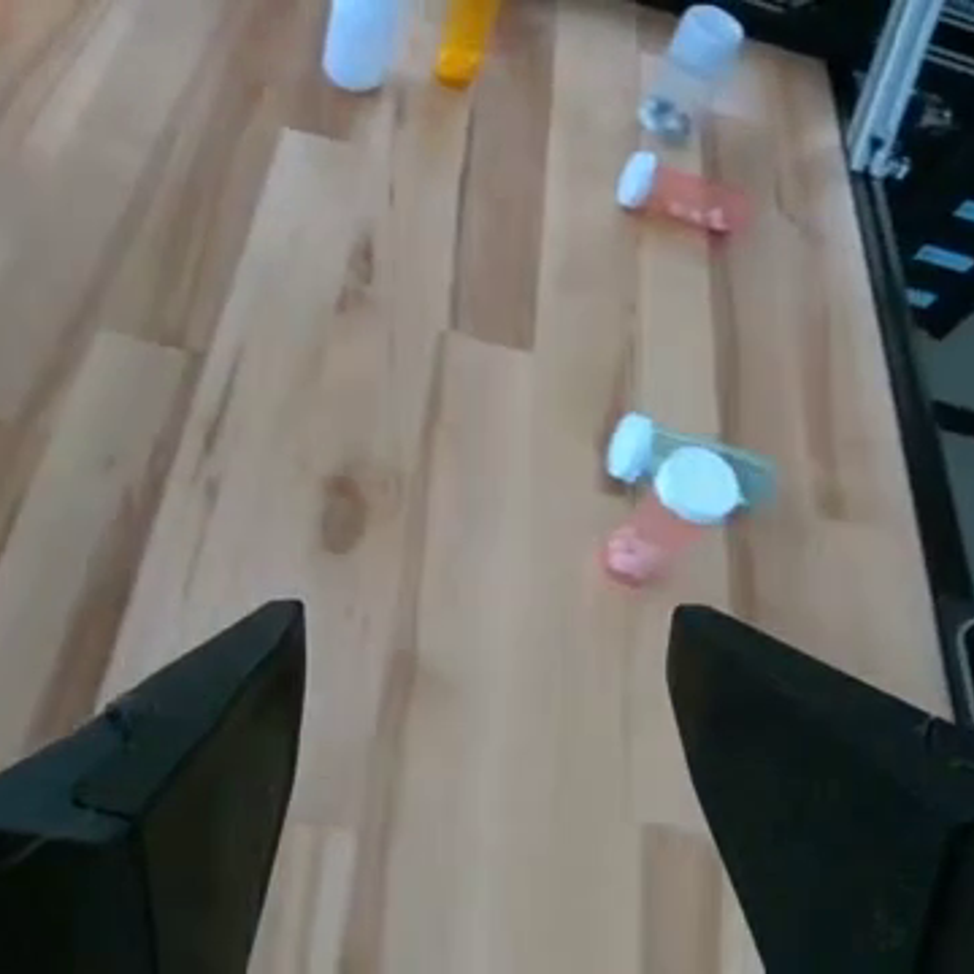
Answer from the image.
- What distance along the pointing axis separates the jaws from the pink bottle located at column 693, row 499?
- About 17.7 cm, forward only.
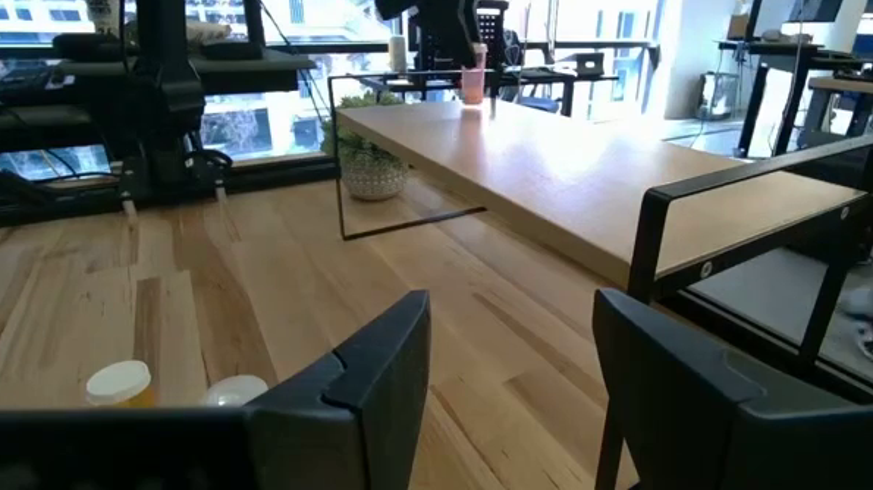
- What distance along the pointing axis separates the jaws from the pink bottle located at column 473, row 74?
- About 44.3 cm, forward only.
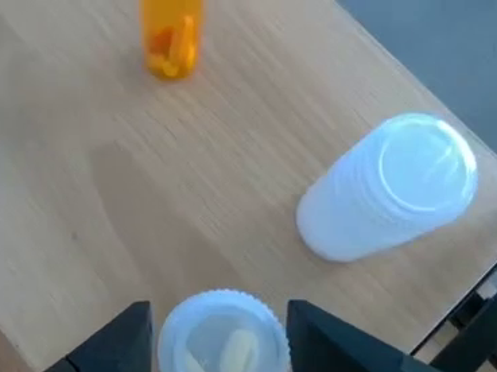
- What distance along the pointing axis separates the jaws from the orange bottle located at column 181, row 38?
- About 8.5 cm, forward only.
